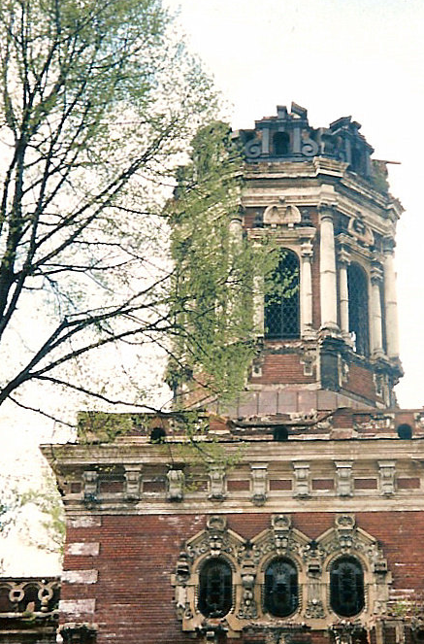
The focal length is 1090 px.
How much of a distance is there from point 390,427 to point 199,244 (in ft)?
24.0

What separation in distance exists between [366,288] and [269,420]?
6029mm

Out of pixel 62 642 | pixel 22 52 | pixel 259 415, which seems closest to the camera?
pixel 22 52

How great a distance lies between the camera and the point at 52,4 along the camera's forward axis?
60.3 ft

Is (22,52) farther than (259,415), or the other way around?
(259,415)

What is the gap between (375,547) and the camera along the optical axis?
23.0 metres

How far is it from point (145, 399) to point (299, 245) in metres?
10.4

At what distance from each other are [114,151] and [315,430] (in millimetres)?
8695

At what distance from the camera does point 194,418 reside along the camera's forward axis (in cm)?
2060

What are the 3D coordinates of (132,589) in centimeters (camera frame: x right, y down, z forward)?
(-171, 569, 2302)

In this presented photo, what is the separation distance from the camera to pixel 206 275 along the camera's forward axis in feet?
63.2

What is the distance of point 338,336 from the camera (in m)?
26.8

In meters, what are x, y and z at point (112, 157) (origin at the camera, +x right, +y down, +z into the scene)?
(-1.66, -2.72, 18.68)

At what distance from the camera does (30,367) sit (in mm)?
17437

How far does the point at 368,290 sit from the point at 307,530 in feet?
26.5

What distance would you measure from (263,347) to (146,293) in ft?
27.9

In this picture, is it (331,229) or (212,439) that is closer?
(212,439)

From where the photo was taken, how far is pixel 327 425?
2451 cm

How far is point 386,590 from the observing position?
22.6m

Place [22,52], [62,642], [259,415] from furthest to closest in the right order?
1. [259,415]
2. [62,642]
3. [22,52]

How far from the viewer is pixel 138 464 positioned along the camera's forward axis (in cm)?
2408

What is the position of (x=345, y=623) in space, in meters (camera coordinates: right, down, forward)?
(2.78, 6.25, 22.21)

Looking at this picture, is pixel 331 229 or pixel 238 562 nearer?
pixel 238 562
